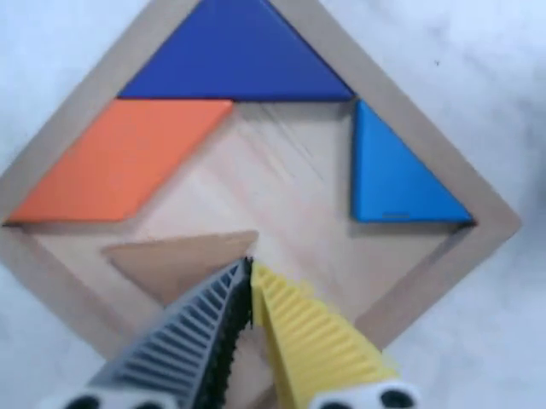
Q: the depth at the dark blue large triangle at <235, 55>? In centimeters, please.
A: approx. 11.3 cm
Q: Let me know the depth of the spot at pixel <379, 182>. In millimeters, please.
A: approx. 116 mm
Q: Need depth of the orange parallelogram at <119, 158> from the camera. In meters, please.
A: approx. 0.119 m
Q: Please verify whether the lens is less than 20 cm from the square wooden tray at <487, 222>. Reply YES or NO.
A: YES
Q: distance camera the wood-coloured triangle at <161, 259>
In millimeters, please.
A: approx. 128 mm
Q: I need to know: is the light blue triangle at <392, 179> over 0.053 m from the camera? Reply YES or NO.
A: YES
